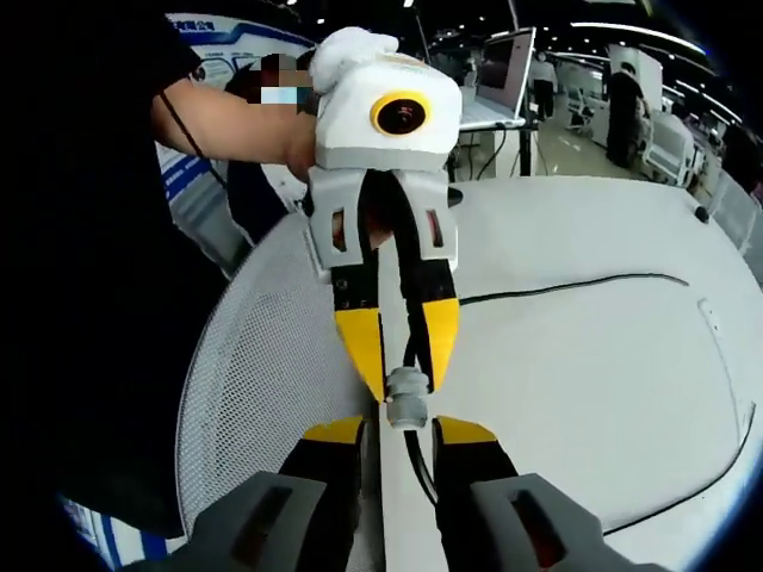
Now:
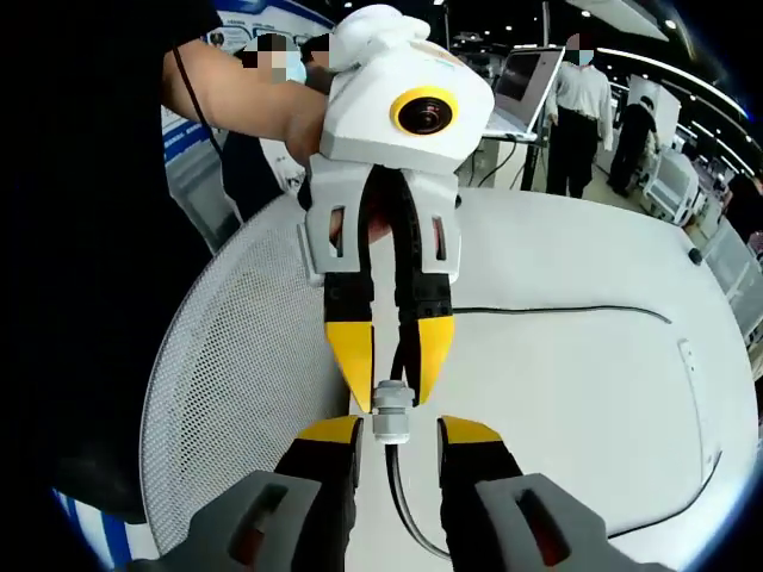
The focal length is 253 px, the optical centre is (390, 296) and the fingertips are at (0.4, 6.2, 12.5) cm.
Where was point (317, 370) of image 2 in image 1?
[342, 373]
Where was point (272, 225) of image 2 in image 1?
[282, 242]
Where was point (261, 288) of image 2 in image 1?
[280, 303]
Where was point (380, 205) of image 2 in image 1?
[377, 204]
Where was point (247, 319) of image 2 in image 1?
[270, 333]
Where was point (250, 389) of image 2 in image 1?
[280, 398]
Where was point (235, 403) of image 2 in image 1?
[266, 413]
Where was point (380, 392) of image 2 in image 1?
[393, 379]
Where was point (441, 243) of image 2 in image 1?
[437, 232]
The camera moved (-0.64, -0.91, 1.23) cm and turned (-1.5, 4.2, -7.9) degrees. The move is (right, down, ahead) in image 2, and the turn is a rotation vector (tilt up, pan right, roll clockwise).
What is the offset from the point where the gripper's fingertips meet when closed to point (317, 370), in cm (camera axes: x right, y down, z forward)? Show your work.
Match in image 1: (342, 373)
Lens distortion: small
Corrected for the turn = (342, 373) rotated by (1.5, -4.2, 7.9) degrees = (313, 359)
Disparity in y = 359 − 370 = -11 px
Pixels from centre = 359 − 296 = 63 px
Depth = (focal length × move down − pixels from centre × move ahead) / disparity = (253 × (-0.91) − 63 × 1.23) / (-11) = (-230.23 − 77.49) / (-11) = -307.72 / (-11) = 28.0 cm
Right of the camera ≈ -8.6 cm
Down from the camera ≈ 8.7 cm
Offset = (right, down, depth) − fingertips = (-8.6, 8.7, 28.0) − (0.4, 6.2, 12.5) = (-9.0, 2.5, 15.5) cm
Between the fingers? no
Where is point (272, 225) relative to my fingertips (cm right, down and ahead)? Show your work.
Match in image 1: (282, 242)
Lens distortion: too large to triangulate
Estimated depth ≈ 25.3 cm
Right of the camera ≈ -13.2 cm
Down from the camera ≈ -7.9 cm
Offset = (right, down, depth) − fingertips = (-13.2, -7.9, 25.3) − (0.4, 6.2, 12.5) = (-13.6, -14.1, 12.8) cm
Between the fingers? no
